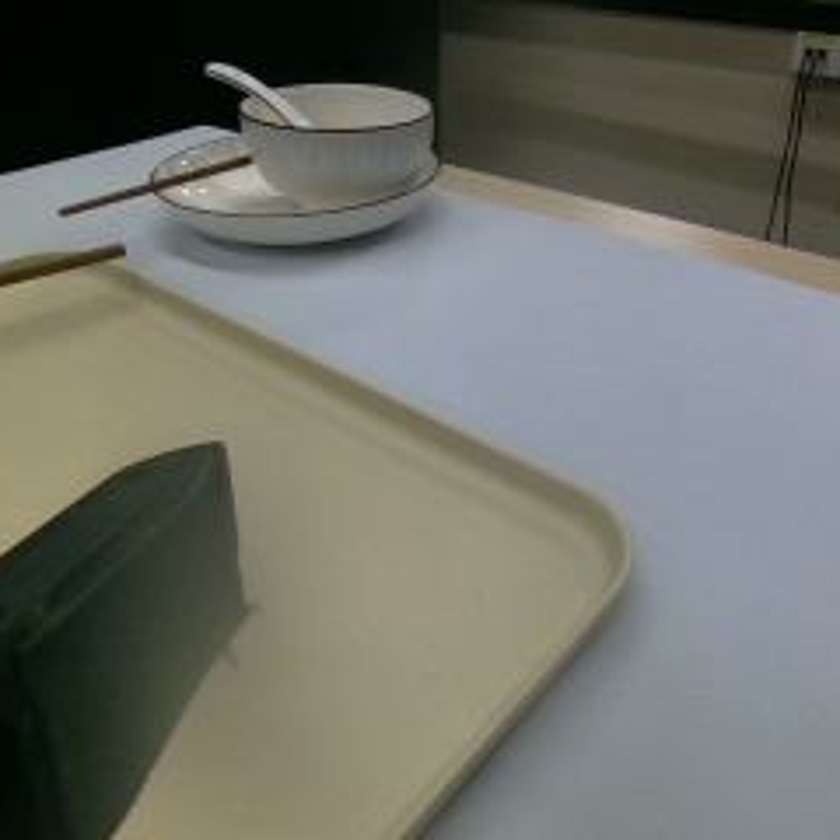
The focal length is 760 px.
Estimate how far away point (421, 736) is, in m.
0.200
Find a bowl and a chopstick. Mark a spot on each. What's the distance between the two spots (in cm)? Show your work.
Bowl: at (355, 159), depth ≈ 44.3 cm
Chopstick: at (8, 274), depth ≈ 38.5 cm
Gap across the image ≈ 18.1 cm
Depth gap = 44.3 − 38.5 = 5.8 cm
Total distance = √(gap across the image² + depth gap²) = √(18.1² + 5.8²) = 19.0 cm
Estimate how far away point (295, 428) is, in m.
0.305
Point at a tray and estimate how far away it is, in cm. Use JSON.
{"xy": [435, 561], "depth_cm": 24.8}
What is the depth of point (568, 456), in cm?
29.9
